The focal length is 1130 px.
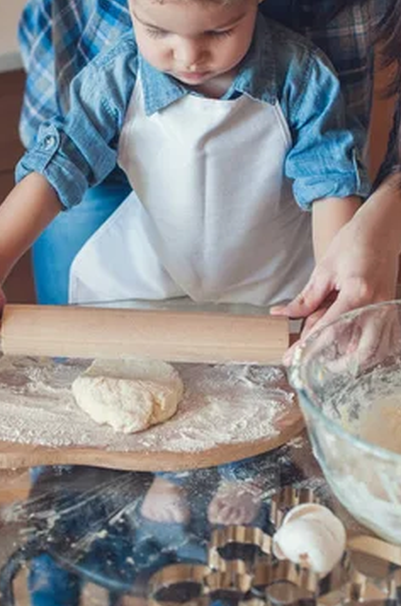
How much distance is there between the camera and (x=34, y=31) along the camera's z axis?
1.40 metres

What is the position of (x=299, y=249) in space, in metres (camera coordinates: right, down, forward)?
(0.11, -0.06, 1.31)

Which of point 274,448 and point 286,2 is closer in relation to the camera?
point 274,448

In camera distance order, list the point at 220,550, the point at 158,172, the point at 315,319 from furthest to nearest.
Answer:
the point at 158,172
the point at 315,319
the point at 220,550

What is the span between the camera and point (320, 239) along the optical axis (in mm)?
1162

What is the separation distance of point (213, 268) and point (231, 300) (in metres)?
0.04

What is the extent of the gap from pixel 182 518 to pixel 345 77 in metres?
0.56

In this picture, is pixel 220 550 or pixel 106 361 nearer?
pixel 220 550

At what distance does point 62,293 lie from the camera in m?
1.42

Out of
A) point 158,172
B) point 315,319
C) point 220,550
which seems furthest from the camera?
point 158,172

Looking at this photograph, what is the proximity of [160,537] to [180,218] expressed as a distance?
0.47 metres

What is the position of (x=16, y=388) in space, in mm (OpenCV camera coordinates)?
(-172, 80, 1047)

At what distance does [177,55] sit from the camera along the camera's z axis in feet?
3.49

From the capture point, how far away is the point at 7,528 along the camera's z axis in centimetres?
88

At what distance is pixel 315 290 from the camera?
105 centimetres

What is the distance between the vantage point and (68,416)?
1006mm

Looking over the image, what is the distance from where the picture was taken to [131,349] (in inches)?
39.6

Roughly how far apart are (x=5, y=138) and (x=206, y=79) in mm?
905

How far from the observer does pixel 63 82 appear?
1.33 metres

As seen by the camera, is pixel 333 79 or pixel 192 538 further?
pixel 333 79

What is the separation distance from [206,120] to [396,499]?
526 mm

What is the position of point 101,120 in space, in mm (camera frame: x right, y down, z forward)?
(-103, -189, 1183)

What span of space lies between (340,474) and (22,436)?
0.97 feet
